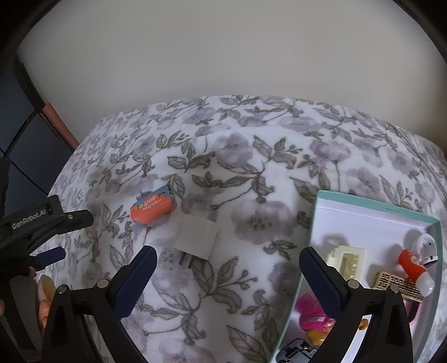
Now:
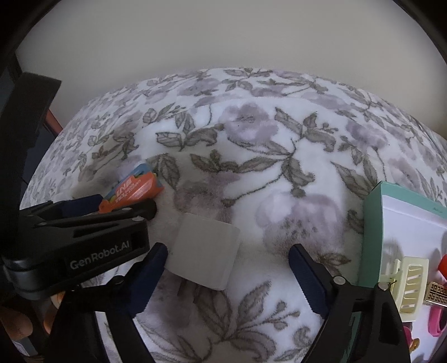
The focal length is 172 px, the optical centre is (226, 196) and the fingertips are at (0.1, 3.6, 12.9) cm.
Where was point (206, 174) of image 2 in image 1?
[202, 189]
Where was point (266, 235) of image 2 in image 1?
[237, 227]
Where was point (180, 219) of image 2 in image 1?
[184, 217]
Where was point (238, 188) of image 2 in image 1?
[222, 198]
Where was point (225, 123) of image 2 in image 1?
[216, 151]
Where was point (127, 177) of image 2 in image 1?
[151, 193]
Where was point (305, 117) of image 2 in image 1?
[276, 142]
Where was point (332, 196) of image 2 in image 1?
[286, 202]
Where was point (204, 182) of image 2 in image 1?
[200, 194]
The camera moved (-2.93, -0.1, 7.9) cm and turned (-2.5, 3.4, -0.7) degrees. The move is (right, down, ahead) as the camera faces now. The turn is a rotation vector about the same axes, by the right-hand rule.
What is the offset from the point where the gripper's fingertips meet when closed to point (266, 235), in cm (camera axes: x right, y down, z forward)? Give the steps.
In image 1: (237, 227)
Lens distortion: small
Without the rotation = (237, 227) rotated by (2.5, -3.4, 0.7) degrees = (226, 219)
Parallax in x = 226 - 266 = -40 px
Pixels from centre = 226 - 226 = 0 px
Depth = (focal length * move right - pixels from centre * move ahead) / parallax = (172 * (-2.93) - 0 * 7.9) / (-40) = (-503.96 - 0) / (-40) = -503.96 / (-40) = 12.6 cm
Right of the camera = (x - centre x) * depth / focal length = (266 - 226) * 12.6 / 172 = 2.9 cm
Down from the camera = (y - centre y) * depth / focal length = (235 - 196) * 12.6 / 172 = 2.9 cm
From the fingertips = (right, down, depth) - fingertips = (2.9, 2.9, 12.6) - (0.1, 3.6, 12.9) = (2.8, -0.7, -0.3) cm
Between the fingers? maybe
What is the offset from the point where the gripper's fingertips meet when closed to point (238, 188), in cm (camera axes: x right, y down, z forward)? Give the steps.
In image 1: (222, 198)
Lens distortion: small
Without the rotation = (222, 198) rotated by (2.5, -3.4, 0.7) degrees = (212, 190)
Parallax in x = 212 - 238 = -26 px
Pixels from centre = 212 - 226 = -14 px
Depth = (focal length * move right - pixels from centre * move ahead) / parallax = (172 * (-2.93) - (-14) * 7.9) / (-26) = (-503.96 - (-110.6)) / (-26) = -393.36 / (-26) = 15.1 cm
Right of the camera = (x - centre x) * depth / focal length = (238 - 226) * 15.1 / 172 = 1.1 cm
Down from the camera = (y - centre y) * depth / focal length = (188 - 196) * 15.1 / 172 = -0.7 cm
From the fingertips = (right, down, depth) - fingertips = (1.1, -0.7, 15.1) - (0.1, 3.6, 12.9) = (1.0, -4.3, 2.2) cm
Between the fingers? no
